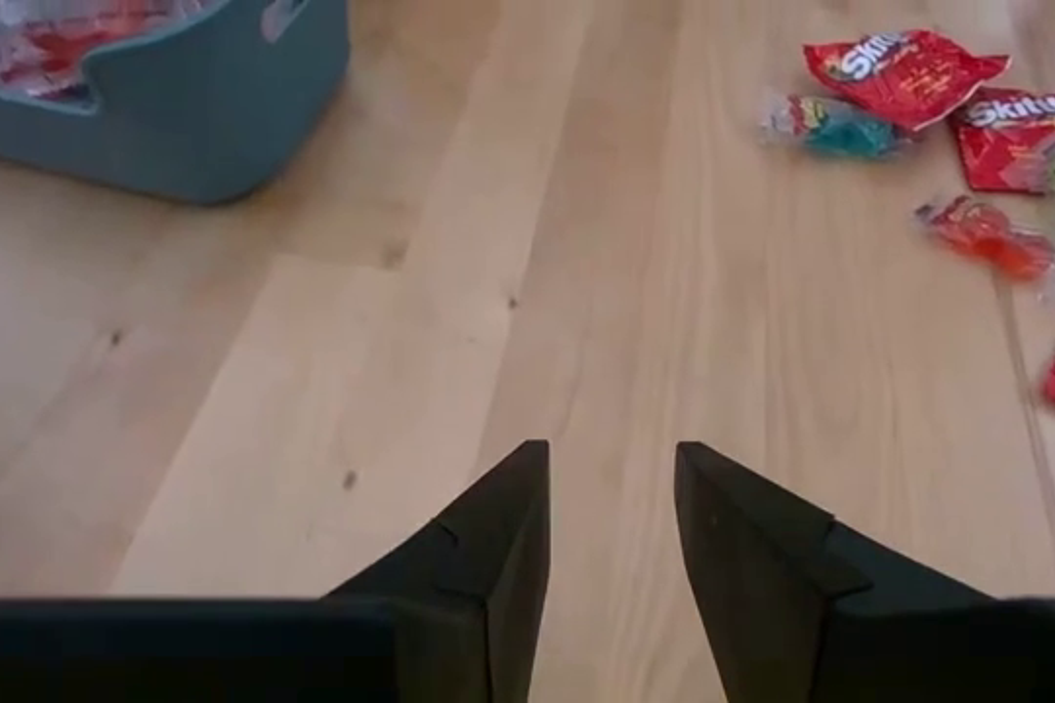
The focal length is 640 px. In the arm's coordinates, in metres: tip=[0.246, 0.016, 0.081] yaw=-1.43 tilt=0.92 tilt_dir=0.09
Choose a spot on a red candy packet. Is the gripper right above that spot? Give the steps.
Red candy packet: at (907, 75)
Going straight down, the gripper lands at: (583, 590)
Gap right in the picture ≈ 0.152 m
Gap up in the picture ≈ 0.224 m
Picture right, in the arm's axes = (cos(yaw), sin(yaw)) = (cos(-1.43), sin(-1.43)) = (0.140, -0.990)
Picture up, in the arm's axes = (-sin(yaw), cos(yaw)) = (0.990, 0.140)
Move = gap right × picture right + gap up × picture up = 0.152 × (0.140, -0.990) + 0.224 × (0.990, 0.140) = (0.243, -0.119) m
Target = tip + move = (0.246, 0.016) + (0.243, -0.119) = (0.489, -0.103) m
Length of the move = √(0.243² + (-0.119)²) = 0.271 m
Lined up (within 0.02 m)? 0.271 ≥ 0.02, so no
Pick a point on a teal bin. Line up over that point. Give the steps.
Teal bin: at (213, 88)
Going straight down, the gripper lands at: (583, 590)
Gap right in the picture ≈ -0.123 m
Gap up in the picture ≈ 0.142 m
Picture right, in the arm's axes = (cos(yaw), sin(yaw)) = (cos(-1.43), sin(-1.43)) = (0.140, -0.990)
Picture up, in the arm's axes = (-sin(yaw), cos(yaw)) = (0.990, 0.140)
Move = gap right × picture right + gap up × picture up = -0.123 × (0.140, -0.990) + 0.142 × (0.990, 0.140) = (0.123, 0.142) m
Target = tip + move = (0.246, 0.016) + (0.123, 0.142) = (0.369, 0.158) m
Length of the move = √(0.123² + 0.142²) = 0.188 m
Already lined up (within 0.02 m)? 0.188 ≥ 0.02, so no
